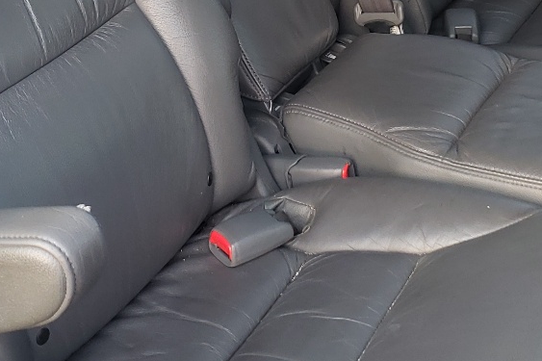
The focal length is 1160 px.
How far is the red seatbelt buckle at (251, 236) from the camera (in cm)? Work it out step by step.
Opposite edges: (210, 251), (284, 217)
Physical span ≈ 8.4 cm
Span in pixels = sqrt((284 - 210)^2 + (251 - 217)^2) = 81 px
Distance from the camera = focal length * physical span / span in pixels = 1160 * 8.4 / 81 = 120.3 cm
